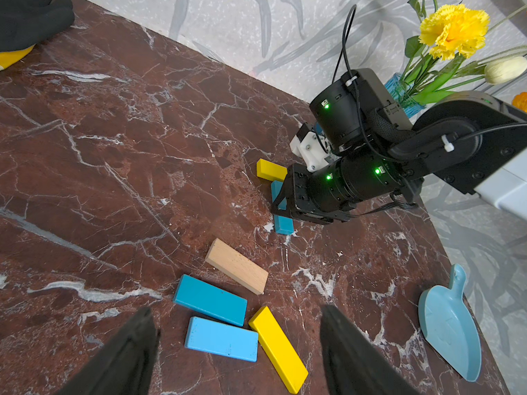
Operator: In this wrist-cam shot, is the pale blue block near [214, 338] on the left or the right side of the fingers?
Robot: left
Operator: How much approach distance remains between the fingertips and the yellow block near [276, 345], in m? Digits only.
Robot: 0.116
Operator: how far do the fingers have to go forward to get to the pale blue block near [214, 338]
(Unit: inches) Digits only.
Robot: 4.0
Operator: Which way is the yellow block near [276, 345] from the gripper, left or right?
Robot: right
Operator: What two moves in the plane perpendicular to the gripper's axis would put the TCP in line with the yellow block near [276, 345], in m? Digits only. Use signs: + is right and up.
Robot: (0.051, -0.213)
